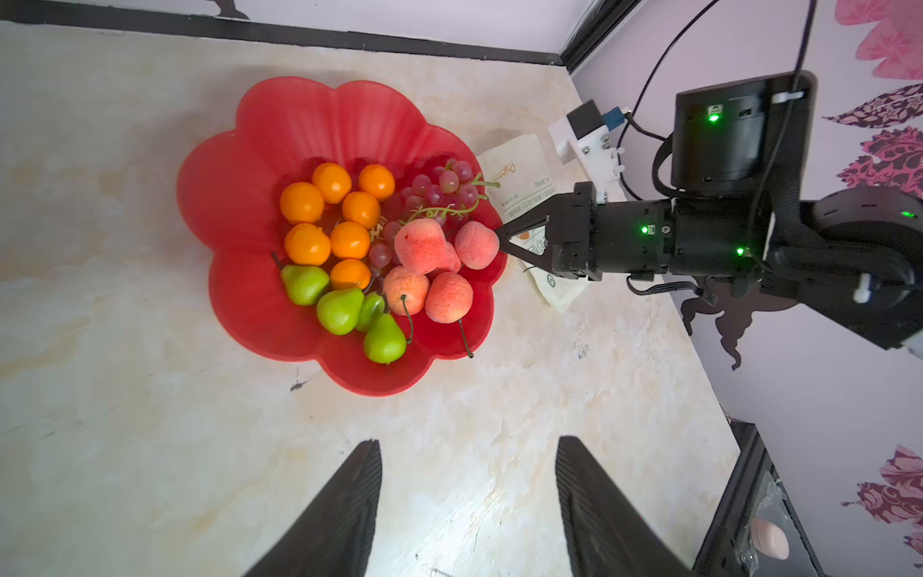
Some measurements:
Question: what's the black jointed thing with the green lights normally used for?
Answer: gripping and moving objects

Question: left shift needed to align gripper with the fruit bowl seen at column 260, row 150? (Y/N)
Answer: Y

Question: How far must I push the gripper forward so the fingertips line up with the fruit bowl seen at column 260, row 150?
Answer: 20.0 cm

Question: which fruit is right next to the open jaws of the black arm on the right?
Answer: a pinkish peach

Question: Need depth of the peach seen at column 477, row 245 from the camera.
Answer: 29.6 cm

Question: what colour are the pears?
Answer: The pears are green.

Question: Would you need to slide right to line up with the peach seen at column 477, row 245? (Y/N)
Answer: Y

